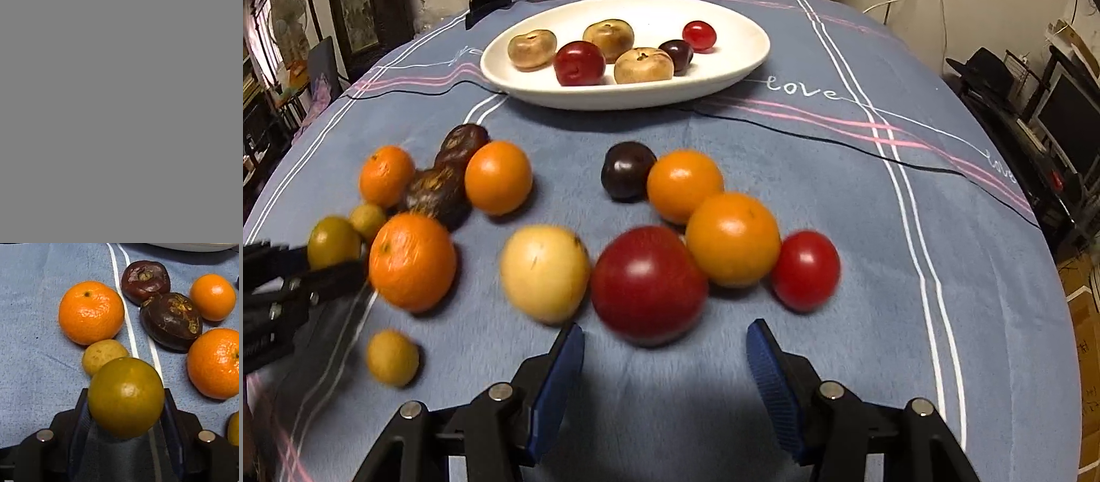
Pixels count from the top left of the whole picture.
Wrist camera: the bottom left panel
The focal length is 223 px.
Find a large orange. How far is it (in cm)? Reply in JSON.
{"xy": [221, 363], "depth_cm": 11.8}
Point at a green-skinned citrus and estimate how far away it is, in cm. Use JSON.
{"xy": [125, 397], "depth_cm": 9.3}
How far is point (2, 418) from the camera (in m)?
0.117
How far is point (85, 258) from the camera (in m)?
0.204
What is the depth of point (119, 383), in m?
0.096
